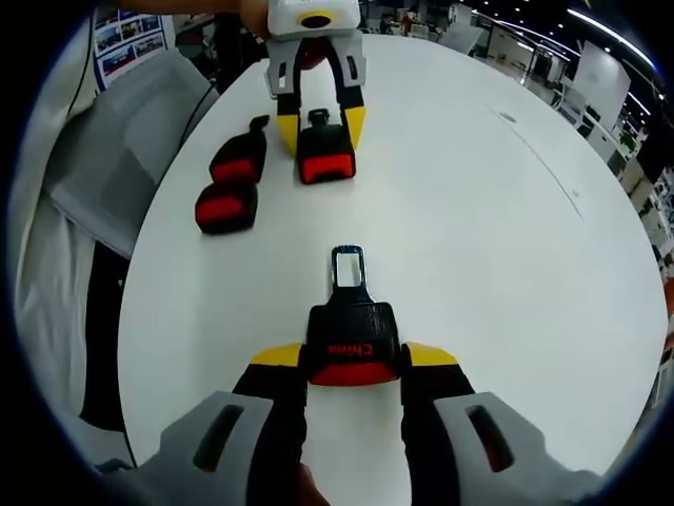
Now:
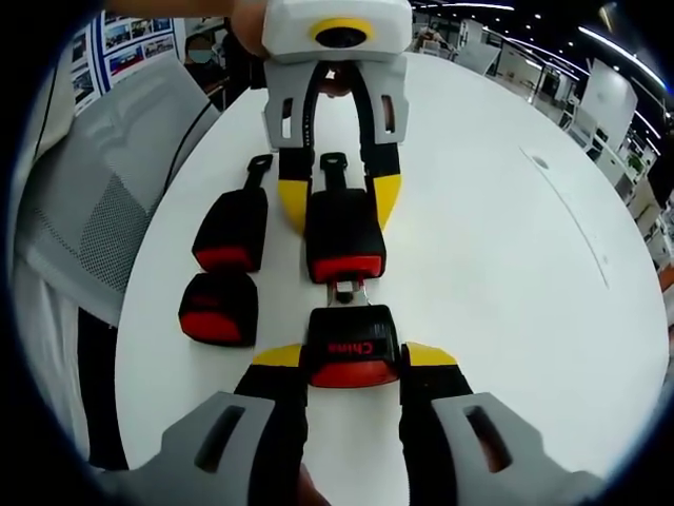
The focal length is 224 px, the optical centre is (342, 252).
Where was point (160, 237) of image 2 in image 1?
[176, 179]
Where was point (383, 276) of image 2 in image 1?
[355, 180]
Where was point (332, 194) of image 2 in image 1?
[316, 128]
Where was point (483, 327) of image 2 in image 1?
[441, 215]
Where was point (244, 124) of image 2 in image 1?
[244, 98]
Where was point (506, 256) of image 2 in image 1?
[462, 172]
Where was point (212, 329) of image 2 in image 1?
[221, 211]
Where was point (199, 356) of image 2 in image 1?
[206, 246]
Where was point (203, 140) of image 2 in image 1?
[208, 113]
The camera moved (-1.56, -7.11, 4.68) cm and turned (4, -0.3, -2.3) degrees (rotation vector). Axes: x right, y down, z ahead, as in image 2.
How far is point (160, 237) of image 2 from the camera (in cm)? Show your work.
Match in image 1: (176, 179)
Lens distortion: too large to triangulate
Depth by eye ≈ 17.9 cm
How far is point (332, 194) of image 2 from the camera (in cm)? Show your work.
Match in image 1: (316, 128)
Lens distortion: too large to triangulate
Depth by eye ≈ 16.3 cm
